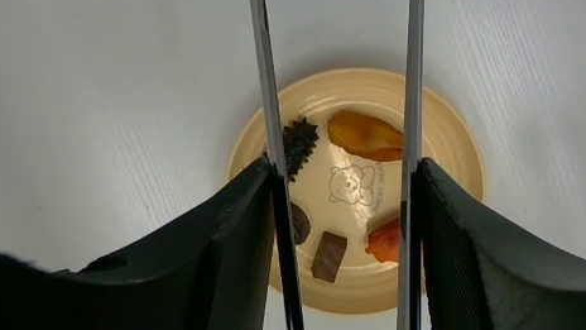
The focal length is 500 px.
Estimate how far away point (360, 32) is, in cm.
38.0
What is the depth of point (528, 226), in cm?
41.1
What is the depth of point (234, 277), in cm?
9.2
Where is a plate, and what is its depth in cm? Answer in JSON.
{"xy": [347, 194], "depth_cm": 39.8}
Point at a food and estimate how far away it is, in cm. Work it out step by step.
Pixel: (364, 135)
Edges: (327, 124), (402, 147)
Size in pixels = √((402 − 327)² + (147 − 124)²) = 78 px
Real size ≈ 6.0 cm
Depth = focal length × real size / size in pixels = 500 × 6.0 / 78 = 38.5 cm
